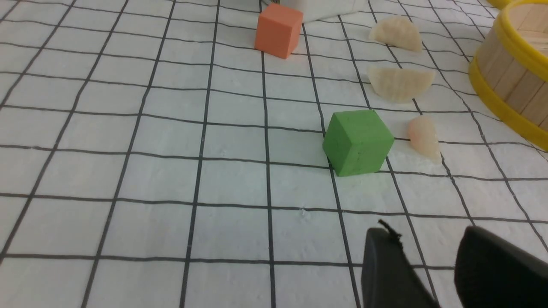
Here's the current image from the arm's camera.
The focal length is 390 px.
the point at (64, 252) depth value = 21.0 cm
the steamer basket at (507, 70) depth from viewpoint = 36.3 cm
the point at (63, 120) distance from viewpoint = 27.8 cm
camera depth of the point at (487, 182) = 31.2 cm
